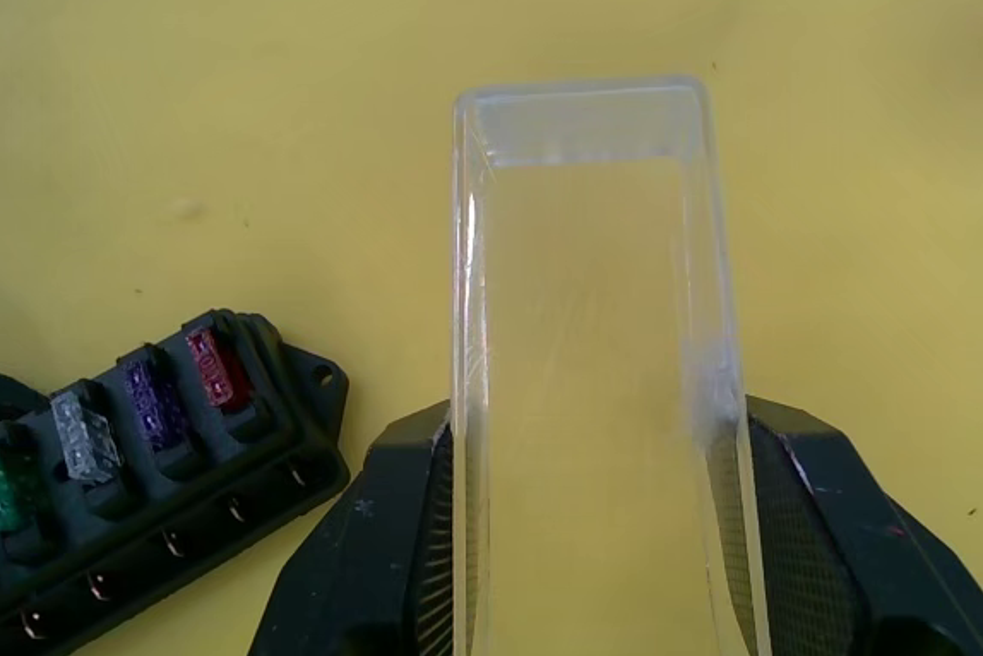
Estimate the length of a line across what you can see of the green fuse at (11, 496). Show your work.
Physical span ~ 1.6 cm
Edges: (11, 453), (11, 531)
Apparent span = 531 - 453 = 78 px
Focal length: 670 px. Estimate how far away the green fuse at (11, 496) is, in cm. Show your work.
Depth = focal length * physical span / apparent span = 670 * 1.6 / 78 = 13.7 cm
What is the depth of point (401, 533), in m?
0.07
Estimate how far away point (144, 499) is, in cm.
13.5
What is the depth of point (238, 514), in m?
0.15
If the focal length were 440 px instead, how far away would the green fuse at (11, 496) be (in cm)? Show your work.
Depth = focal length * physical span / apparent span = 440 * 1.6 / 78 = 9.0 cm
